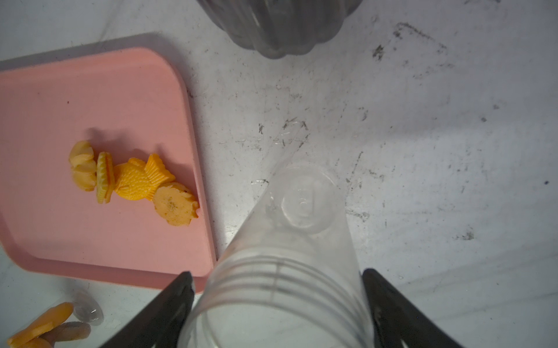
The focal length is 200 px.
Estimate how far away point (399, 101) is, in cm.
13.6
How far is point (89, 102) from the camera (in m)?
0.183
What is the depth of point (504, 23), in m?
0.115
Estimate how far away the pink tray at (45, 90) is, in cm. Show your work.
Real span ≈ 23.7 cm
Opposite edges: (108, 52), (108, 282)
Apparent span = 282 − 52 = 230 px
Depth = focal length × real span / apparent span = 200 × 23.7 / 230 = 20.6 cm
